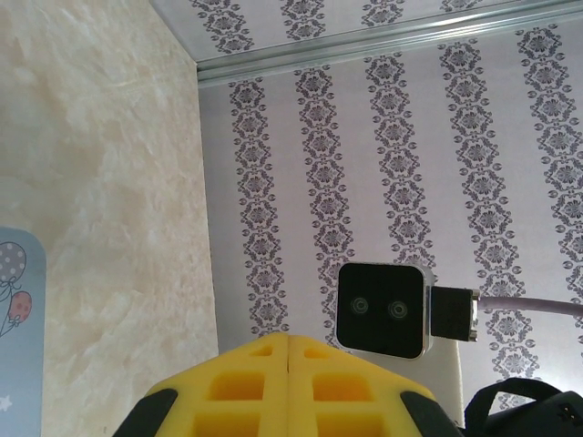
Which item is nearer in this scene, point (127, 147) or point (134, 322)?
point (134, 322)

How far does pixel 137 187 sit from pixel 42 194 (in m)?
0.135

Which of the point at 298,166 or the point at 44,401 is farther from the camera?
the point at 298,166

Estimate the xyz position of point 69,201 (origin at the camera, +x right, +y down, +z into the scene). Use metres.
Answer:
(-0.177, -0.016, 0.291)

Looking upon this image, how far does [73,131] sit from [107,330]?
17.7 centimetres

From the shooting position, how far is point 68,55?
12.21 inches

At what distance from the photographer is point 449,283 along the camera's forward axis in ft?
2.013

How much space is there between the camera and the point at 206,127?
711 millimetres

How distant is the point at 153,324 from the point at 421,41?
2.140ft

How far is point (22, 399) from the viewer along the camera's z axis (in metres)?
0.147

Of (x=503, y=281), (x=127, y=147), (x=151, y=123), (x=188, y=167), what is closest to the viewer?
(x=127, y=147)

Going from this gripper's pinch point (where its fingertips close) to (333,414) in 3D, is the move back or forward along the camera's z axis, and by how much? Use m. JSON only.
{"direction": "back", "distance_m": 0.035}

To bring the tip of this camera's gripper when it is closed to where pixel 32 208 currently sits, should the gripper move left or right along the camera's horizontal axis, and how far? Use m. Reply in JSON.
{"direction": "left", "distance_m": 0.182}

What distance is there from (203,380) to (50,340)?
0.248 metres

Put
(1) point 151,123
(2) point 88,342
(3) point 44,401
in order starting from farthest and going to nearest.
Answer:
(1) point 151,123 → (2) point 88,342 → (3) point 44,401

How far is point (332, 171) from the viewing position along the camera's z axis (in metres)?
0.666

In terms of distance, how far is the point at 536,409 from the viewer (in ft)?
0.623

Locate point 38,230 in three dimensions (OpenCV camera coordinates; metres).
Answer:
(-0.178, 0.007, 0.257)

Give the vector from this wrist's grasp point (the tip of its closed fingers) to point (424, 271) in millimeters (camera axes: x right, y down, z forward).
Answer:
(61, -12, 67)

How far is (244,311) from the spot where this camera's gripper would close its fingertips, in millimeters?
584

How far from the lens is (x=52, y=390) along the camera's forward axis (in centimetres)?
25.1

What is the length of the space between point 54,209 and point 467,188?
612mm

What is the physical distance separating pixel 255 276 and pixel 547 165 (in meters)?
0.546

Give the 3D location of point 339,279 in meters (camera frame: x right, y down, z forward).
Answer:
(0.026, 0.028, 0.175)

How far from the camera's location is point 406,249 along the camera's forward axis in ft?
2.066

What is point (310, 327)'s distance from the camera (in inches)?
25.19

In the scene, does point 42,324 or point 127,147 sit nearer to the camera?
point 42,324
